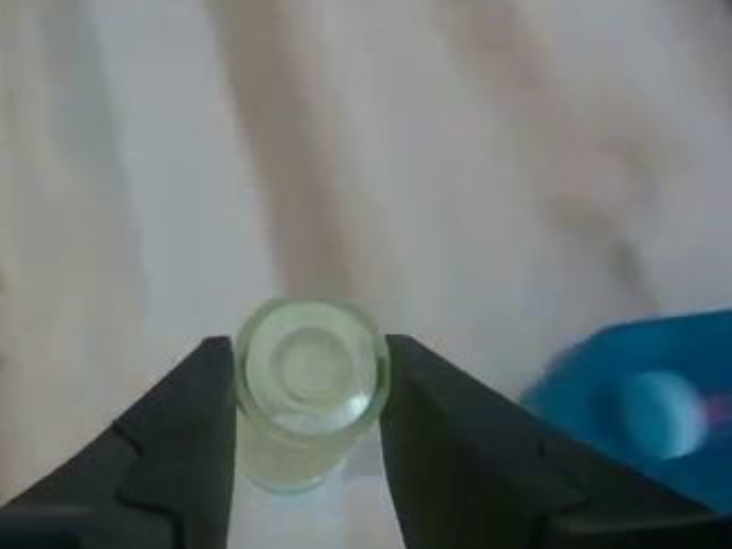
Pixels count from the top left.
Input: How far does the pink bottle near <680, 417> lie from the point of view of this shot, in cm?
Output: around 23.2cm
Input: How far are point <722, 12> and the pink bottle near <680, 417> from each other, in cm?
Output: around 19.2cm
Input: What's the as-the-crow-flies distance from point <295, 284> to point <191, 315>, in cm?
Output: around 3.7cm
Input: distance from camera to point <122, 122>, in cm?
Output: around 24.9cm
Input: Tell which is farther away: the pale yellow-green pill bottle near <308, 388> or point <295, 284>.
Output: point <295, 284>
